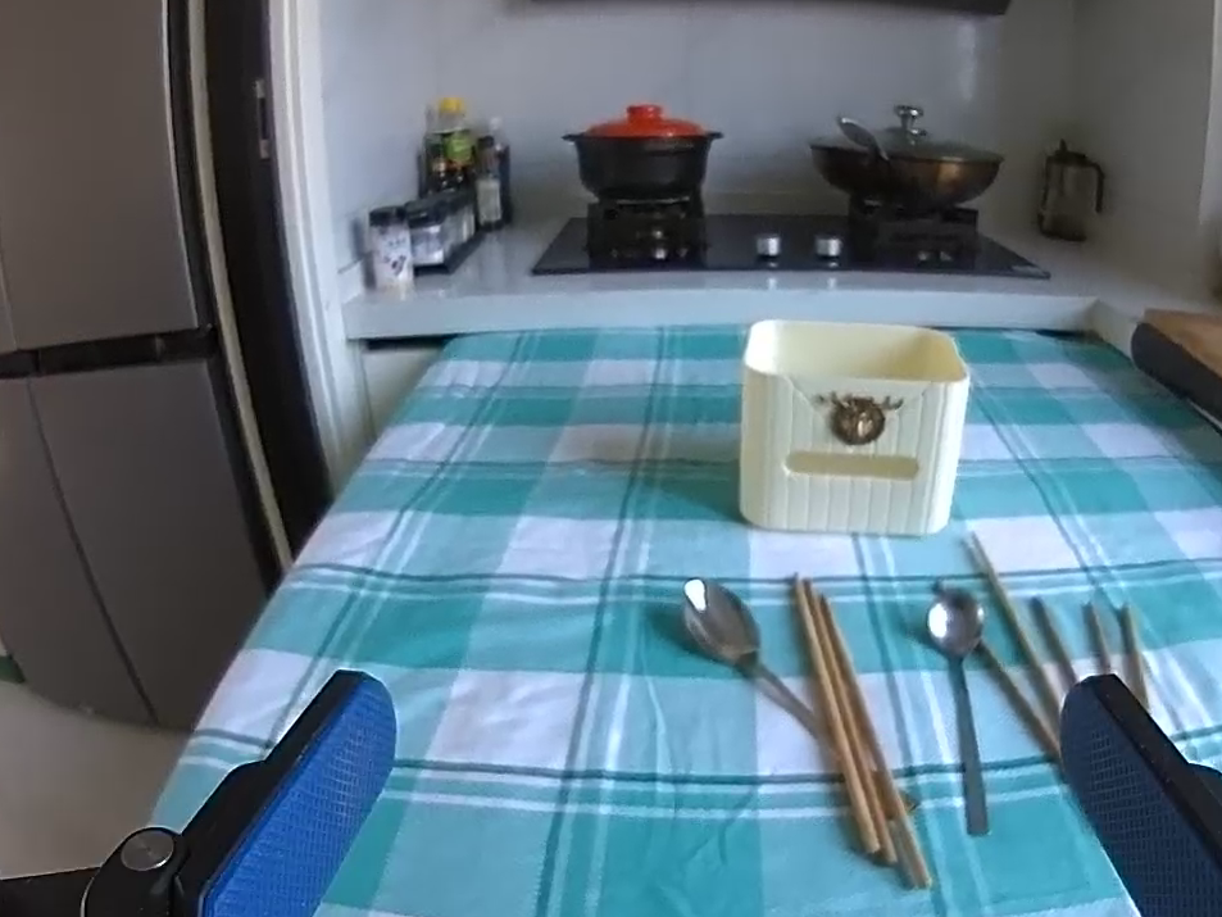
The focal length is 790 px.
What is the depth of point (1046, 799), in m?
0.361
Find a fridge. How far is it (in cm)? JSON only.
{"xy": [58, 481], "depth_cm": 98.0}
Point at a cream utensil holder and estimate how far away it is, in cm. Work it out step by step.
Position in the image: (855, 412)
Endpoints: (742, 424), (962, 432)
Span in the image = √((962 - 742)² + (432 - 424)²) = 220 px
True span ≈ 15.9 cm
Distance from the camera = focal length · true span / span in the image = 790 · 15.9 / 220 = 57.1 cm
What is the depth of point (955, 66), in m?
1.408
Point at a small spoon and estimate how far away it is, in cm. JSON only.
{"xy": [955, 614], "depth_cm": 48.0}
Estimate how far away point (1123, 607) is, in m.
0.500
